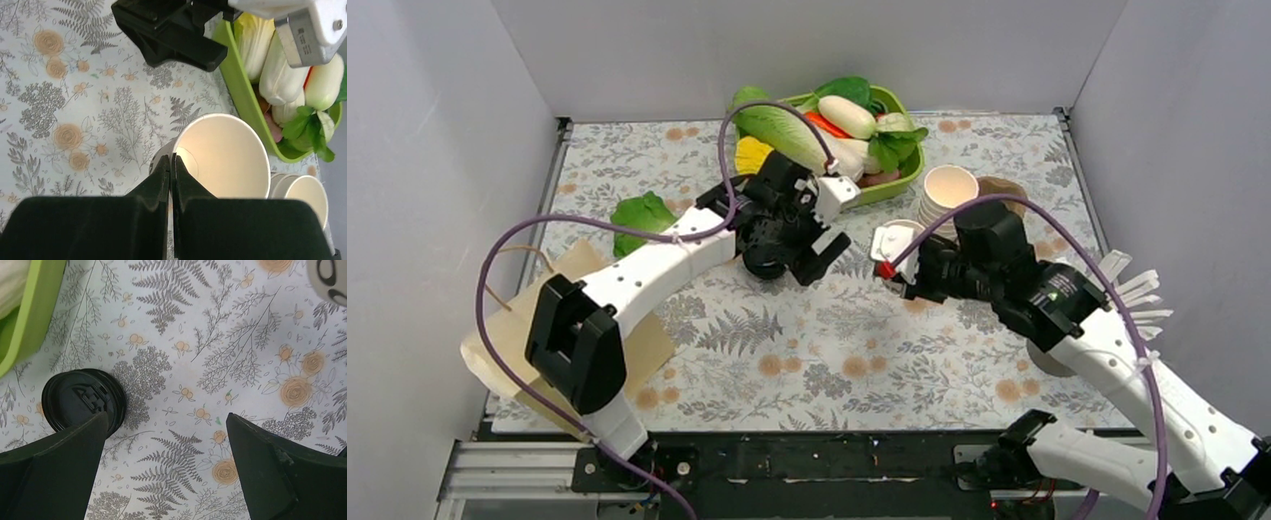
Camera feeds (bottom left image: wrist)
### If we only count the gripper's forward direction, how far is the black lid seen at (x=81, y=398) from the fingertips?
Around 7.3cm forward.

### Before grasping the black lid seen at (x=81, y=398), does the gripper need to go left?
yes

